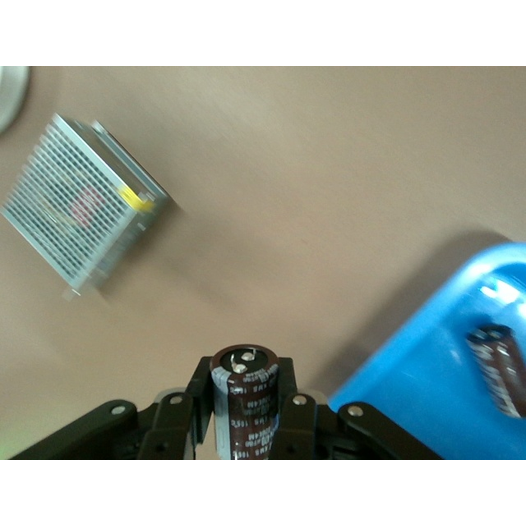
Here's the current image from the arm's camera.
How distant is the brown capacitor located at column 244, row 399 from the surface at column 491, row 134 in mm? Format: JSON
{"answer_mm": 243}

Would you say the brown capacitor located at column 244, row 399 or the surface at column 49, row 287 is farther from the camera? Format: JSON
{"answer": "surface at column 49, row 287"}

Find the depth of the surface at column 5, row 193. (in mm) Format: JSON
{"answer_mm": 330}

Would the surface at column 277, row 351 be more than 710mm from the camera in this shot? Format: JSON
{"answer": false}

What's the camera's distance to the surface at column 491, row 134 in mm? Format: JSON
{"answer_mm": 223}

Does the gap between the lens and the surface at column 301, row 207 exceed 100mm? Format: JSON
{"answer": true}

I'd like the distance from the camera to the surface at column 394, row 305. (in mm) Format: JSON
{"answer_mm": 260}

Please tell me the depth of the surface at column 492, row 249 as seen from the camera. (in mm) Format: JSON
{"answer_mm": 208}

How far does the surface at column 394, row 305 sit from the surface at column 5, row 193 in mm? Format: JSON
{"answer_mm": 399}

